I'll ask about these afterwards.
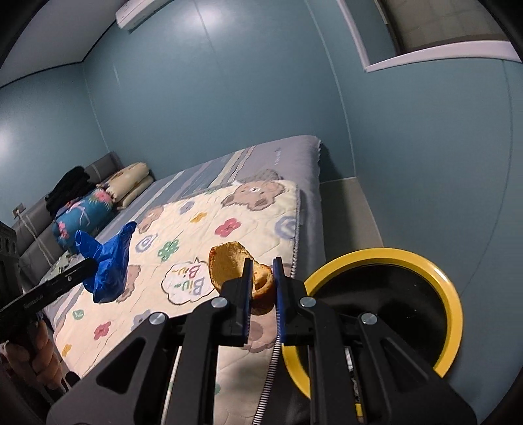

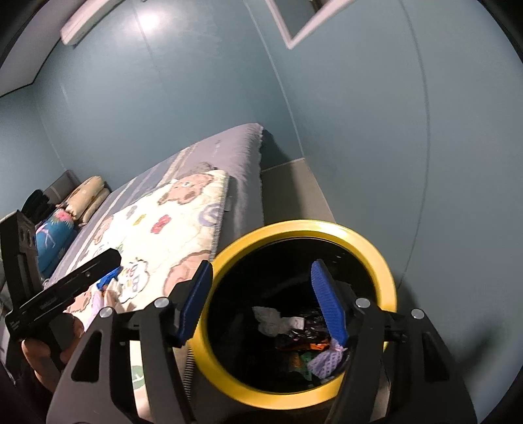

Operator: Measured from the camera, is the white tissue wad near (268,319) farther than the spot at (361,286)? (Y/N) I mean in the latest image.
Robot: Y
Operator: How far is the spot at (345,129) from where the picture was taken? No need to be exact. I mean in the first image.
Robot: It's roughly 1.4 metres from the lens.
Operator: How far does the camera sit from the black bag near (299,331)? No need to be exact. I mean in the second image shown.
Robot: Its depth is about 0.4 metres.
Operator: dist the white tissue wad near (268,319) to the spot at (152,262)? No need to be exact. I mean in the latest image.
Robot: About 0.3 metres apart.
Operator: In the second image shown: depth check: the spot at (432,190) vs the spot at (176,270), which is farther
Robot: The spot at (176,270) is farther.
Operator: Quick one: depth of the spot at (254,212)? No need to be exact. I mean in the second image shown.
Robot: About 0.7 metres.
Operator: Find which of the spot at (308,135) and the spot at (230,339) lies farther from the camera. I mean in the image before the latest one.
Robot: The spot at (308,135) is the farther one.
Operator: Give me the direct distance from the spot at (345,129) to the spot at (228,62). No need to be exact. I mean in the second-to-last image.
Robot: That's roughly 1.1 metres.
